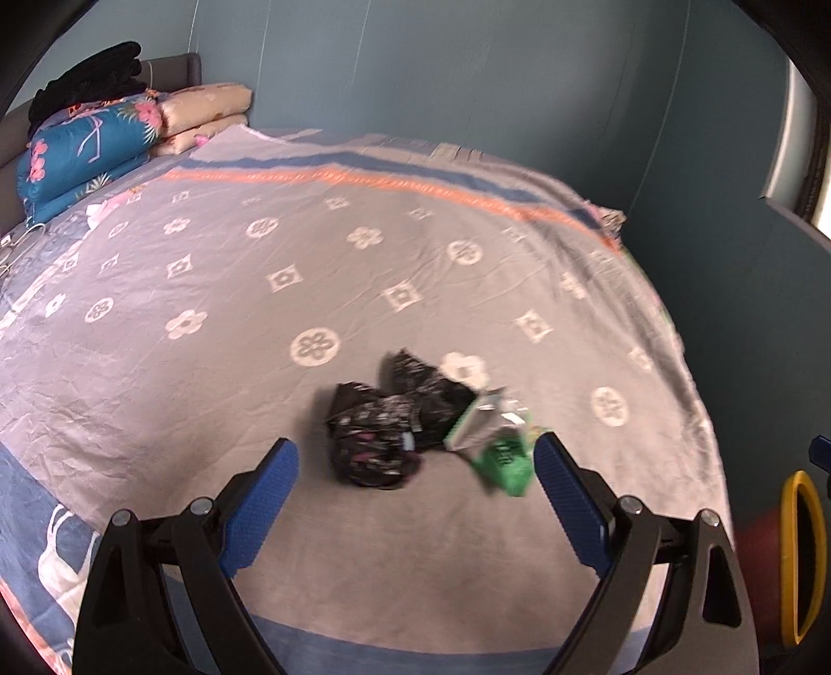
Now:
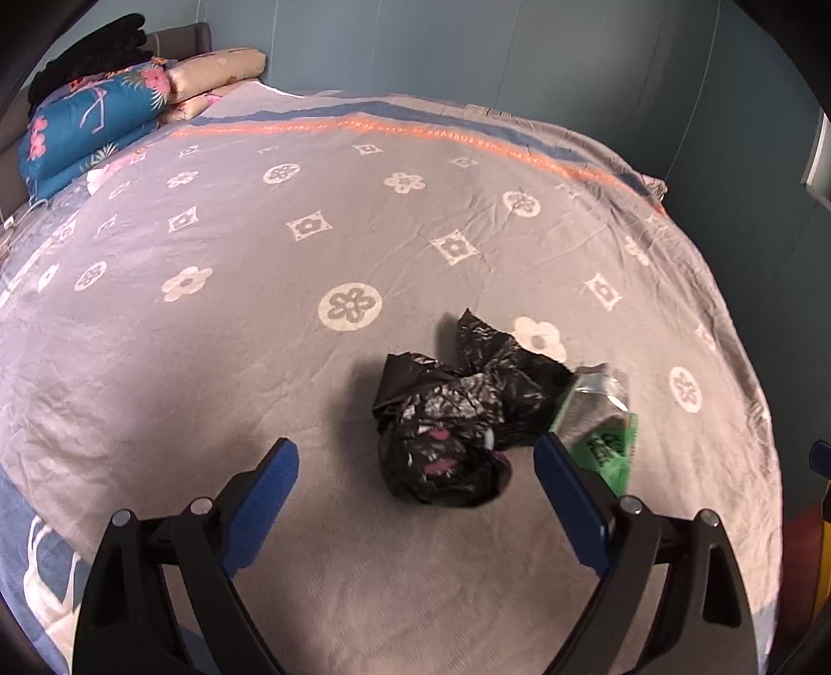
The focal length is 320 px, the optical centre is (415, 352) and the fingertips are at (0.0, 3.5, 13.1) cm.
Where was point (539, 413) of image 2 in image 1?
[446, 424]
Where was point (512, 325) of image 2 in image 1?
[443, 359]
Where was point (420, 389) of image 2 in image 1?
[356, 407]
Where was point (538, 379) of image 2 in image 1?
[454, 401]
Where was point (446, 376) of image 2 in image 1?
[376, 398]
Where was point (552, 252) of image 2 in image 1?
[488, 295]
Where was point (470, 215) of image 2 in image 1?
[418, 265]
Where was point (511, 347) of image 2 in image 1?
[436, 377]
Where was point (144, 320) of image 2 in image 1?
[153, 353]
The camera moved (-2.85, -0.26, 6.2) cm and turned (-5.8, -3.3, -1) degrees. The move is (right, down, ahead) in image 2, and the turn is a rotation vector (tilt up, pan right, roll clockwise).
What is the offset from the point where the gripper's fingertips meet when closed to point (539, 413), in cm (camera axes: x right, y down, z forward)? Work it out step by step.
In image 1: (446, 424)
Lens distortion: too large to triangulate
Depth by eye ≈ 14.5 cm
Right of the camera ≈ 6.0 cm
Down from the camera ≈ 2.9 cm
From the fingertips = (right, down, depth) - fingertips = (6.0, 2.9, 14.5) - (0.0, 3.5, 13.1) = (6.0, -0.6, 1.4) cm
Between the fingers? no
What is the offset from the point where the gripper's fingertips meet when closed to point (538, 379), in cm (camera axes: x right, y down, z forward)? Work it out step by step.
In image 1: (454, 401)
Lens distortion: too large to triangulate
Depth by eye ≈ 15.9 cm
Right of the camera ≈ 6.5 cm
Down from the camera ≈ 1.4 cm
From the fingertips = (right, down, depth) - fingertips = (6.5, 1.4, 15.9) - (0.0, 3.5, 13.1) = (6.5, -2.1, 2.8) cm
Between the fingers? no
